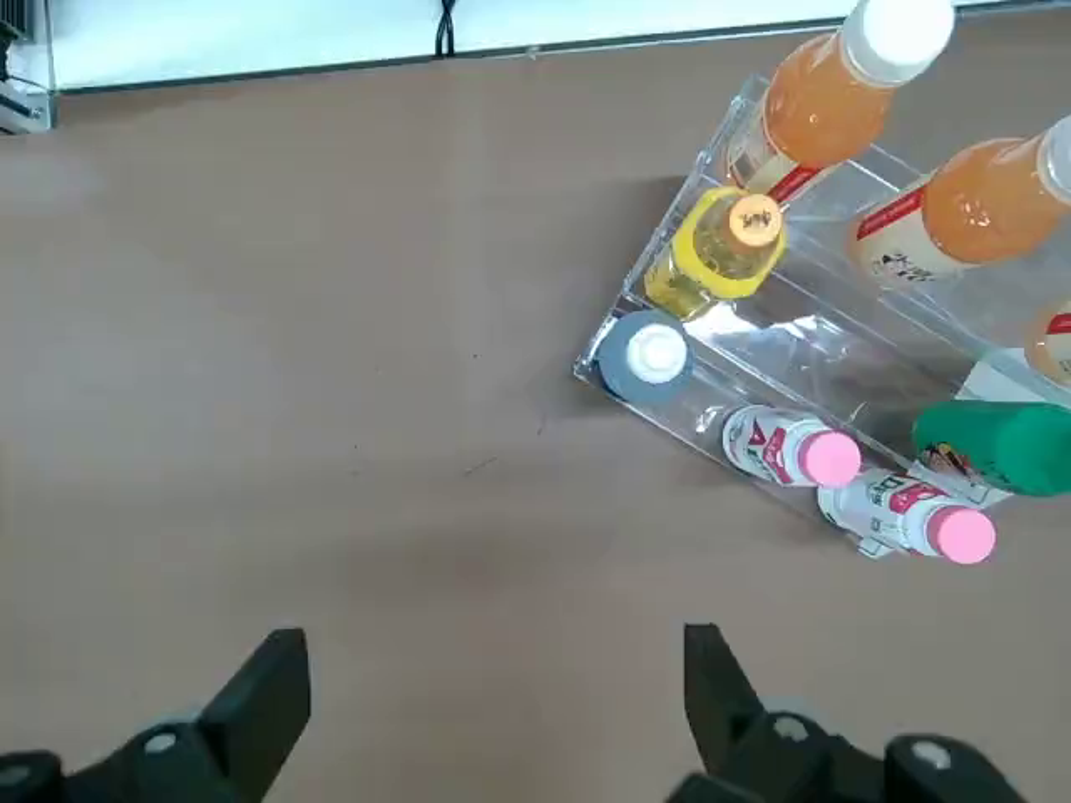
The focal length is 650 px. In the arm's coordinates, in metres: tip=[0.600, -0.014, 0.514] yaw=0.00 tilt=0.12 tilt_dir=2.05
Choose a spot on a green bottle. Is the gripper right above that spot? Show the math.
Green bottle: at (1006, 444)
Where the gripper would land: (559, 453)
Gap right in the picture ≈ 0.309 m
Gap up in the picture ≈ 0.021 m
Picture right, in the arm's axes = (cos(yaw), sin(yaw)) = (cos(0.00), sin(0.00)) = (1.000, 0.000)
Picture up, in the arm's axes = (-sin(yaw), cos(yaw)) = (0.000, 1.000)
Move = gap right × picture right + gap up × picture up = 0.309 × (1.000, 0.000) + 0.021 × (0.000, 1.000) = (0.309, 0.021) m
New position = tip + move = (0.600, -0.014) + (0.309, 0.021) = (0.909, 0.007) m
Distance to move = √(0.309² + 0.021²) = 0.310 m
Lined up (within 0.02 m)? 0.310 ≥ 0.02, so no
